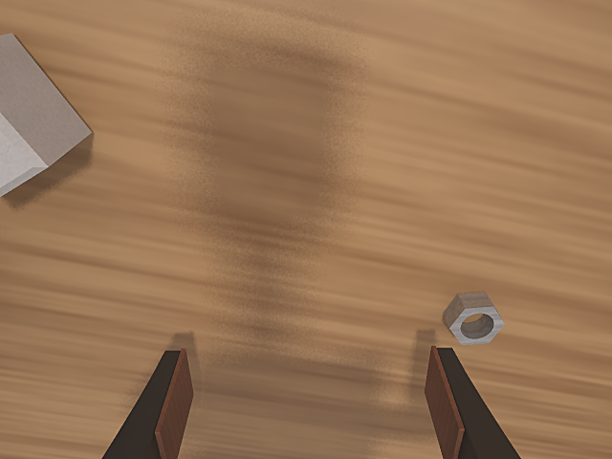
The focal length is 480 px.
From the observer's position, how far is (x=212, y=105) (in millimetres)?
105

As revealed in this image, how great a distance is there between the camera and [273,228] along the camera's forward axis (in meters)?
0.121

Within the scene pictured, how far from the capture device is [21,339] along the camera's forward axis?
138 mm

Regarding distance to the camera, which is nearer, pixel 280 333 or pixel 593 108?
pixel 593 108

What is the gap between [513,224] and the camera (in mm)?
120

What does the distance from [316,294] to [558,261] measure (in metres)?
0.065

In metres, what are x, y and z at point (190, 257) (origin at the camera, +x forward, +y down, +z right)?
(0.125, 0.007, -0.030)

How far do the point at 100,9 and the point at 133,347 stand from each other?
0.091 meters

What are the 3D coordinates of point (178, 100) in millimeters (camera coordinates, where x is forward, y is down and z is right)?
(105, -28, -28)

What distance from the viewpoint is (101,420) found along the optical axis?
15.5 cm

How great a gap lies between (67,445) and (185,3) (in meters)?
0.146

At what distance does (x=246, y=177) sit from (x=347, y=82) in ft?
0.105

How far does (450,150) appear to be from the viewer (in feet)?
0.364

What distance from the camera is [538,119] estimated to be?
107mm

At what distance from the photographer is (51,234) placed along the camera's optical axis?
0.121m

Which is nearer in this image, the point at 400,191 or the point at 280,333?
the point at 400,191

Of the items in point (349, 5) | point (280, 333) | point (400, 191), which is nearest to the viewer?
point (349, 5)

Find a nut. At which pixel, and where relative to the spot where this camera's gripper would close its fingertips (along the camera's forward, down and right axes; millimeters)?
(476,327), offset (7, -10, 47)
